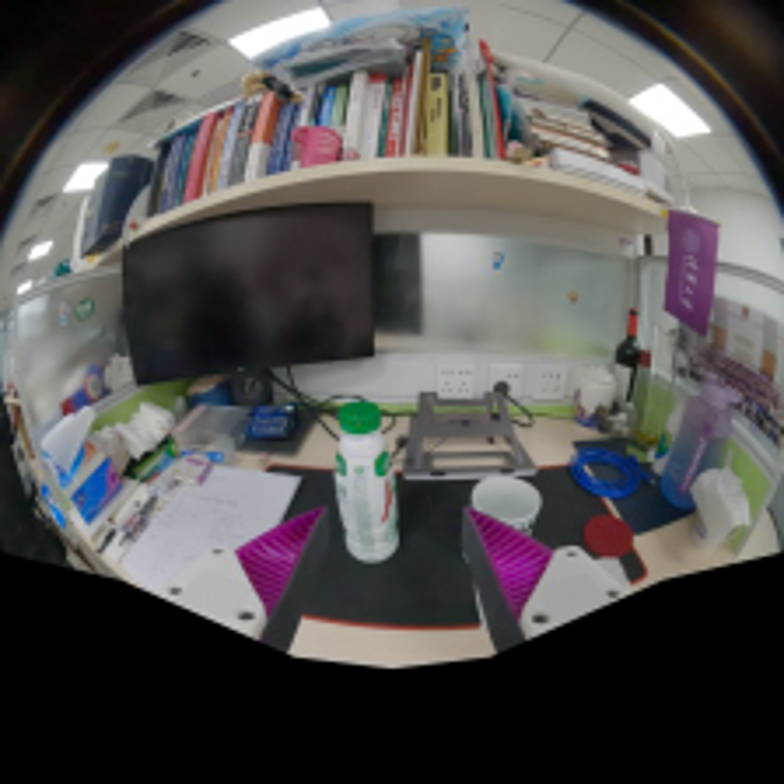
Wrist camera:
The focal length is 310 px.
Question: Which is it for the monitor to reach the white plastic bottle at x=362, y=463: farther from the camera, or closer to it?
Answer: Closer

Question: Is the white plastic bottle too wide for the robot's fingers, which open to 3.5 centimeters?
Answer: Yes

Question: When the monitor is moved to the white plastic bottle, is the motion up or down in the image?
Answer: Down

